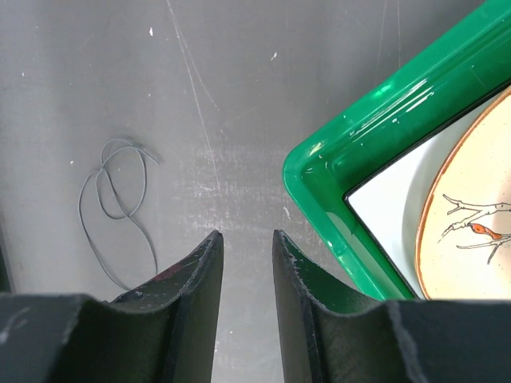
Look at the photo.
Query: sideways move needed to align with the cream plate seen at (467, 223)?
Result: right: 13 centimetres
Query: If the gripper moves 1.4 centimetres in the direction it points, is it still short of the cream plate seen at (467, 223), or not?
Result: yep
